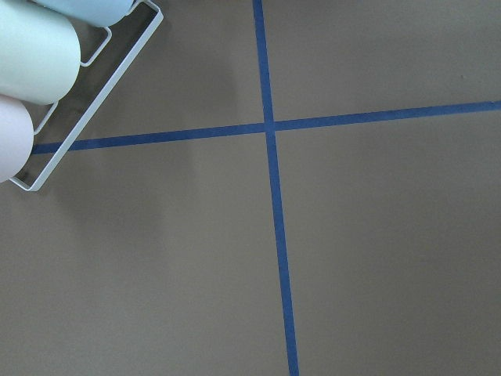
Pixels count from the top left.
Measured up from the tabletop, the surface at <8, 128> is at 4 in.
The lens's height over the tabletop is 15 in.
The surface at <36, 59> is 4 in above the tabletop.
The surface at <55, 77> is 4 in above the tabletop.
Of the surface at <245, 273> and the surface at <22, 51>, the surface at <245, 273> is lower.
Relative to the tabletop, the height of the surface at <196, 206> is 0 in.
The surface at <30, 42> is 5 in above the tabletop.
